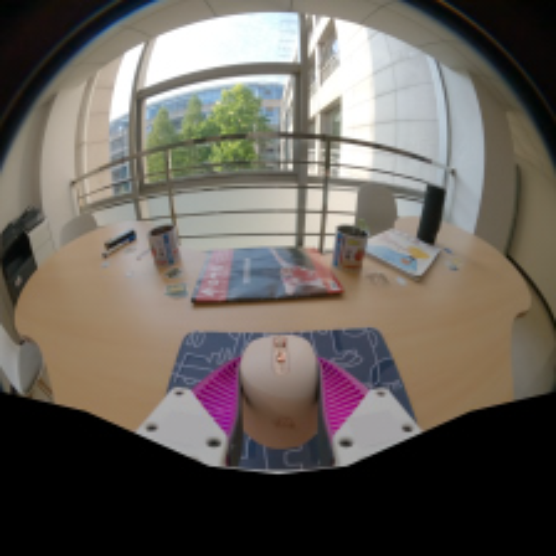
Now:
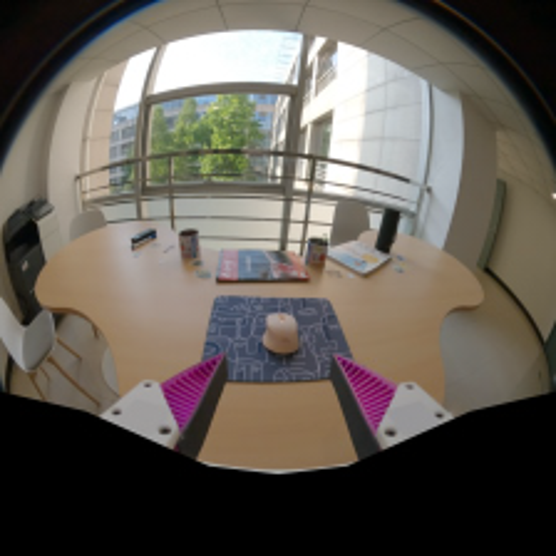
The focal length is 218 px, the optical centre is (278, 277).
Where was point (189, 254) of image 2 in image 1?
[164, 260]
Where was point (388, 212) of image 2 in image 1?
[432, 191]
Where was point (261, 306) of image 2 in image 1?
hidden
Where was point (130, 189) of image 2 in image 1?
[127, 189]
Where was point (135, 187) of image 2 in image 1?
[132, 186]
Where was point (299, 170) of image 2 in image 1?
[312, 154]
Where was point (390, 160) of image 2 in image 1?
[408, 142]
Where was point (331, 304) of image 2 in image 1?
[383, 337]
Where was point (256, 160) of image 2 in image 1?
[263, 145]
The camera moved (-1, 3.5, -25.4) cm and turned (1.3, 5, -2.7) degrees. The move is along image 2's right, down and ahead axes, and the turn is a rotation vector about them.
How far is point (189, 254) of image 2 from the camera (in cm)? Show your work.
Same point in image 1: (164, 260)
Lens distortion: too large to triangulate
Depth ≈ 70.8 cm
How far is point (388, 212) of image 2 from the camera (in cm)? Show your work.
Same point in image 1: (432, 191)
Lens distortion: too large to triangulate
Depth ≈ 86.5 cm
